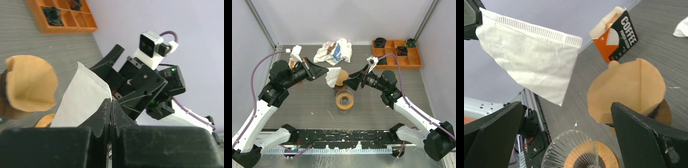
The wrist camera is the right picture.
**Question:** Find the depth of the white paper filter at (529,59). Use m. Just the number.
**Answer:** 0.161

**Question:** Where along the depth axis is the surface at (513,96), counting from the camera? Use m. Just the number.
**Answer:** 0.832

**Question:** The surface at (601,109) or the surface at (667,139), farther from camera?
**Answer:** surface at (601,109)

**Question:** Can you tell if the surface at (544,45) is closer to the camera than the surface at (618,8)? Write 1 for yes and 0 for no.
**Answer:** 1

